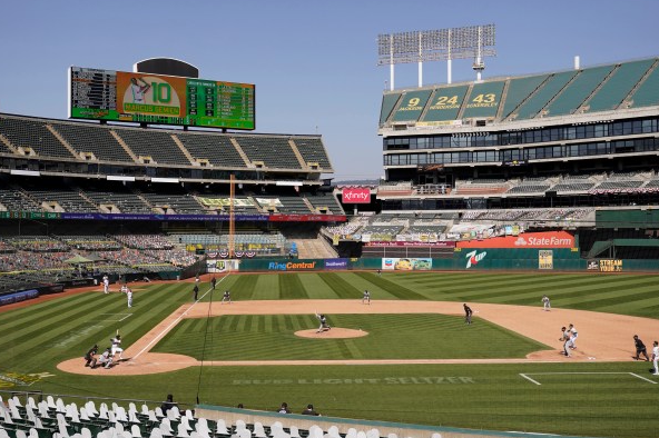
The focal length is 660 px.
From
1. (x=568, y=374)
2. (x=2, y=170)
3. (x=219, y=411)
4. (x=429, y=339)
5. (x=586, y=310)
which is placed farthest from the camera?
(x=2, y=170)

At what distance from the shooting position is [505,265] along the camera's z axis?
7463 cm

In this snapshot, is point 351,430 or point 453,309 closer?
point 351,430

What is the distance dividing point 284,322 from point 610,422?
78.0 feet

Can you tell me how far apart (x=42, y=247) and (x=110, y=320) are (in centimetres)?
3215

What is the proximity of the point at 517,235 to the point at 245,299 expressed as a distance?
1505 inches

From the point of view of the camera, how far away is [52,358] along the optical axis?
97.7 ft

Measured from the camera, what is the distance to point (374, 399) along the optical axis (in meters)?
22.6

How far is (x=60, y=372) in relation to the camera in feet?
88.9

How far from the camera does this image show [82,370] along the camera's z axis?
27639 millimetres

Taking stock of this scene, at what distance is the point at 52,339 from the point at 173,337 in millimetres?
6045

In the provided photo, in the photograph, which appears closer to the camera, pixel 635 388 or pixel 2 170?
pixel 635 388

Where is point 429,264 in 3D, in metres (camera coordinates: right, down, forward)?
(11.91, 5.39, 79.07)

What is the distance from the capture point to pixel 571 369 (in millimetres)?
26970

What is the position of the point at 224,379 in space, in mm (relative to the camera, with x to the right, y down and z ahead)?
(-4119, 6301, 25962)

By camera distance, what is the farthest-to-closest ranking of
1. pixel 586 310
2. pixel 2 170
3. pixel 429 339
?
1. pixel 2 170
2. pixel 586 310
3. pixel 429 339

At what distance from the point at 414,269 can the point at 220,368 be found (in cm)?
5362

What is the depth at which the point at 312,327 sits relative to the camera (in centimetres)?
3861

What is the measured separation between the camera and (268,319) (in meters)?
41.8

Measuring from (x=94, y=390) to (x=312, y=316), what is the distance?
67.0 feet

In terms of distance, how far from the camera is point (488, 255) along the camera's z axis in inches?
2976

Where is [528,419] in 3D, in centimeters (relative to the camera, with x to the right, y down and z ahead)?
(597, 604, 1985)

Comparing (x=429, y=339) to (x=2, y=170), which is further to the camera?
(x=2, y=170)
